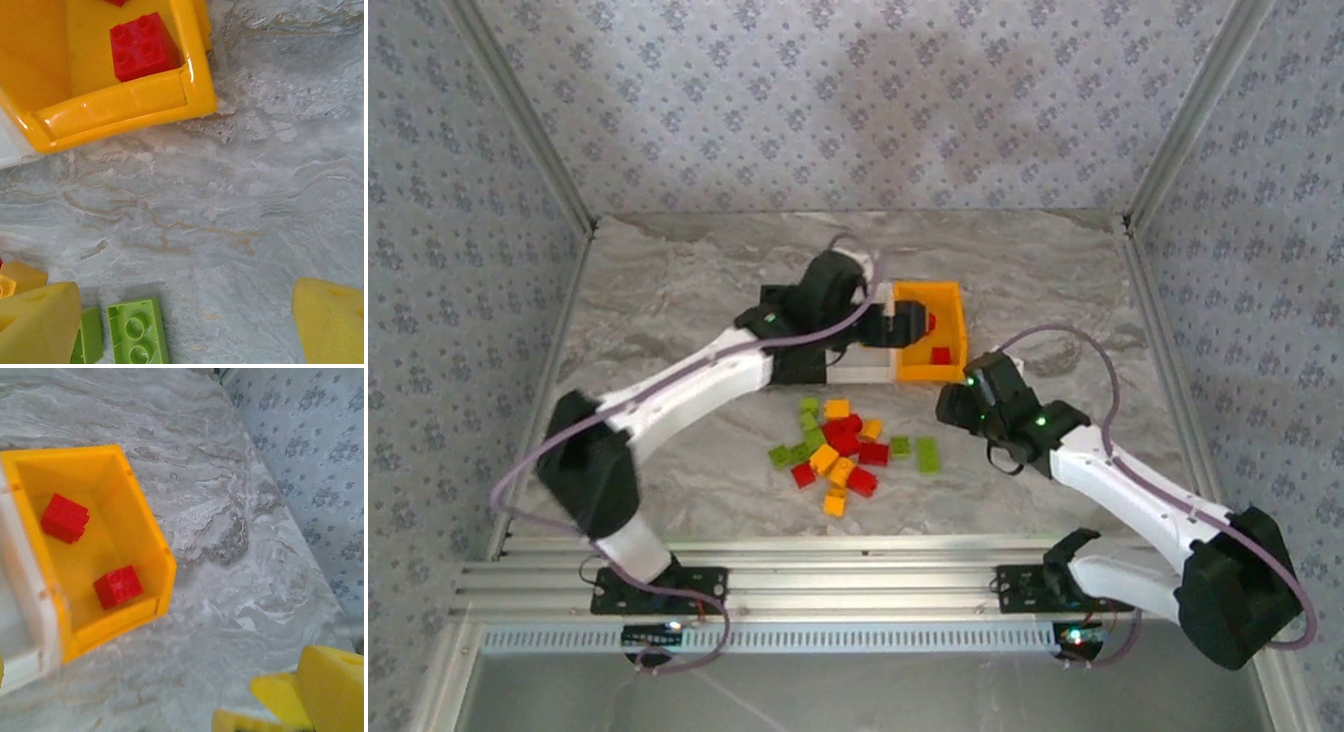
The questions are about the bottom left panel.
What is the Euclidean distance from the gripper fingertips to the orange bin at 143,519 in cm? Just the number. 21.0
